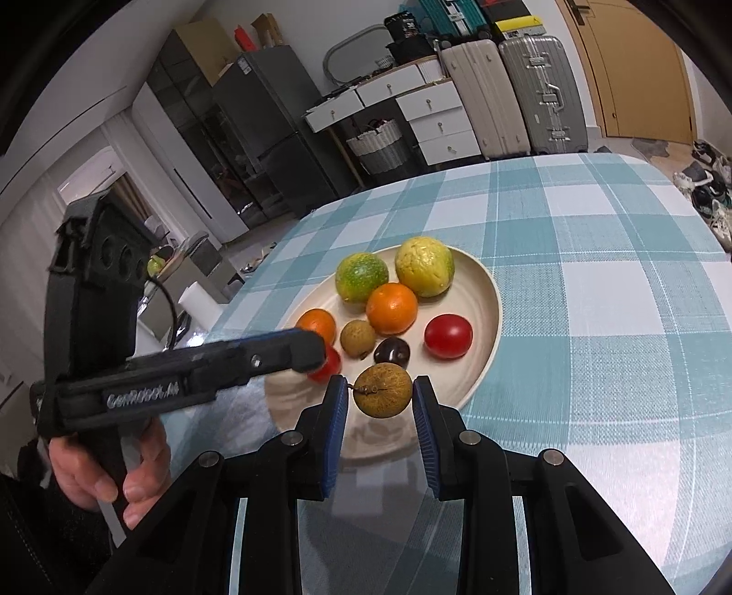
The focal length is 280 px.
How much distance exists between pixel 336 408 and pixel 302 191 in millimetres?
2262

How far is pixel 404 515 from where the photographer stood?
0.434 ft

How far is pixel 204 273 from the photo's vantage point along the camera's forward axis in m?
1.464

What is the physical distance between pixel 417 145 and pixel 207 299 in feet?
5.189

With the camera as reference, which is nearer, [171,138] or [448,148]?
[448,148]

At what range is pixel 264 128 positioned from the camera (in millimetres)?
1620

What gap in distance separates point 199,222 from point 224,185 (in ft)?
2.602

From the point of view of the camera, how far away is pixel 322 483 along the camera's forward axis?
0.219ft

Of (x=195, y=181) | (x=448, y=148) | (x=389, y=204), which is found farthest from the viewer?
(x=195, y=181)

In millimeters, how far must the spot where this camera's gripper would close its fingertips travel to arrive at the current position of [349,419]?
76

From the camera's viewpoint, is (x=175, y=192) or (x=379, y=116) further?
(x=175, y=192)

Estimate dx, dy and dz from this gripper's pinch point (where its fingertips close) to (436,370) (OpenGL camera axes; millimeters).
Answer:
(38, 0, -58)

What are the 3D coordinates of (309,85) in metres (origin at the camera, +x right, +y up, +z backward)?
(-0.538, 1.780, -1.570)

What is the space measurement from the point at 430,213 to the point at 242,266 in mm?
2183

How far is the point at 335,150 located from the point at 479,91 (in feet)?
3.703

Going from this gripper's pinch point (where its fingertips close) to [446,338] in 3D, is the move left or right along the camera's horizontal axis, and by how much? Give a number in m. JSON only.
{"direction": "right", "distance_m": 0.042}

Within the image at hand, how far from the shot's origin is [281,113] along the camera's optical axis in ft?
4.859

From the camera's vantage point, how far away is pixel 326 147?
1.750 metres

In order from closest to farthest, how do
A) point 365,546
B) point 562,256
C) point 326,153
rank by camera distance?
point 365,546 → point 562,256 → point 326,153

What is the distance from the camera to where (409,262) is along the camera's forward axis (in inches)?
8.41

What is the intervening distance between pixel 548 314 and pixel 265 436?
249 millimetres

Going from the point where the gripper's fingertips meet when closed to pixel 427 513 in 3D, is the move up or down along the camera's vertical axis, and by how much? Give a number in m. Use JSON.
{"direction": "down", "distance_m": 0.073}

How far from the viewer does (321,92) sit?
167.3 cm

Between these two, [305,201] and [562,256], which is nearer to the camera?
[562,256]

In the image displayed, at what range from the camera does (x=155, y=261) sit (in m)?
1.080

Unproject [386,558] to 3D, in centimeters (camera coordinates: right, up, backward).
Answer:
(0.4, -13.6, -11.5)

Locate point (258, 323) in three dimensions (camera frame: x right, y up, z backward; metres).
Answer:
(-0.163, -0.009, -0.355)
